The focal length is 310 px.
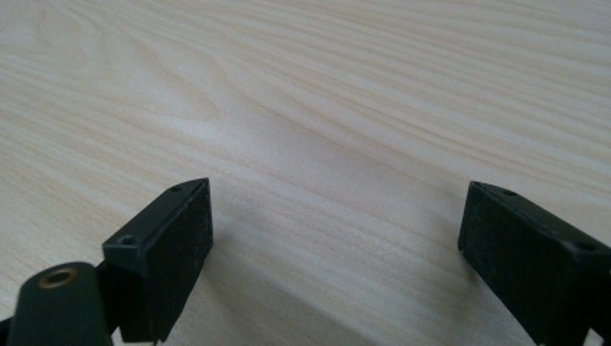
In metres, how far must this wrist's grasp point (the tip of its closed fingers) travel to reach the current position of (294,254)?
0.024

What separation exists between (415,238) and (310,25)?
11.3 centimetres

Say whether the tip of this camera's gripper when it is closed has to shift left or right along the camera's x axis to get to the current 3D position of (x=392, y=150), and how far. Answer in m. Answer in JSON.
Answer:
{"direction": "right", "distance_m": 0.025}

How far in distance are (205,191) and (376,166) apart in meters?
0.063

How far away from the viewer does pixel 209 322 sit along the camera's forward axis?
0.302 feet

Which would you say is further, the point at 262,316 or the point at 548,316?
the point at 262,316

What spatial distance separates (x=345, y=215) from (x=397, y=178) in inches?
0.97

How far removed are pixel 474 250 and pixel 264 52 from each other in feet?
0.386

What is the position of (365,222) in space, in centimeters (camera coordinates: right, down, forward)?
(2.1, 1.7, 10.7)

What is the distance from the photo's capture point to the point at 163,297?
0.214 feet

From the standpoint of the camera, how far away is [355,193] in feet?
0.368

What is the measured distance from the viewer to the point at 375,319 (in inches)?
3.67

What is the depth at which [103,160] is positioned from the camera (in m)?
0.117

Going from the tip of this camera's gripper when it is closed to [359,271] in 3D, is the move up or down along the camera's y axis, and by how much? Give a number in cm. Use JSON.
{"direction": "down", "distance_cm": 2.3}

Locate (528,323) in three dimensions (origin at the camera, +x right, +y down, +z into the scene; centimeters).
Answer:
(4.9, 3.3, 6.8)

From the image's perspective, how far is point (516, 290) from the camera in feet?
0.233

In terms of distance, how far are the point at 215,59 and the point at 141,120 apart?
43 millimetres

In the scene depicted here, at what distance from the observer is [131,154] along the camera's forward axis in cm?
11.9

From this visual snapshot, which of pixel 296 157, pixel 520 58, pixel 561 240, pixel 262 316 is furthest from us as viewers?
pixel 520 58

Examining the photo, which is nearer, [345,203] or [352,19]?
[345,203]

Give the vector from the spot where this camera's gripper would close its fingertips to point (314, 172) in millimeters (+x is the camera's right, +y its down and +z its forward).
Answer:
(-5, -9, 4)

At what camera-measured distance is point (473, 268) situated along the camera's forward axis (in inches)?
3.95

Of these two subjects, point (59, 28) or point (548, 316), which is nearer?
point (548, 316)

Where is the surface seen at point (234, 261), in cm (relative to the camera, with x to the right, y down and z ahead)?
(-2.3, 2.8, 10.1)

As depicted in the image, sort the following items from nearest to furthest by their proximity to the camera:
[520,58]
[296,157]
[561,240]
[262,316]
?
1. [561,240]
2. [262,316]
3. [296,157]
4. [520,58]

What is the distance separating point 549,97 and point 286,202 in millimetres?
122

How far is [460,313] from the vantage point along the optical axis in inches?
3.70
